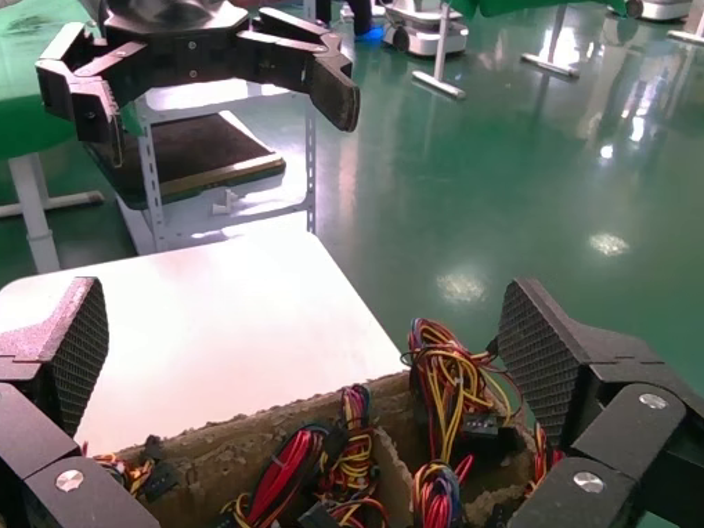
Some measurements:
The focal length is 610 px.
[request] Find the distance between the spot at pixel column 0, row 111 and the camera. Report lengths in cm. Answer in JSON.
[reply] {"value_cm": 102.7}
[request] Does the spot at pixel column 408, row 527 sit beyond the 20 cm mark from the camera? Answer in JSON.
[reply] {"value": true}
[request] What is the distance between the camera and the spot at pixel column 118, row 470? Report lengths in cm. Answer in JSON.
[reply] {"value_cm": 35.8}
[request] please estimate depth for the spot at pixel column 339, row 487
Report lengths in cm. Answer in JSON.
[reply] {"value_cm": 42.3}
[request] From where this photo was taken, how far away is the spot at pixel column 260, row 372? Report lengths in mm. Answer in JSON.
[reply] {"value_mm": 785}
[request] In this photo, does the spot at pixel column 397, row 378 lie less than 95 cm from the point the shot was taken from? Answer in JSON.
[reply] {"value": true}
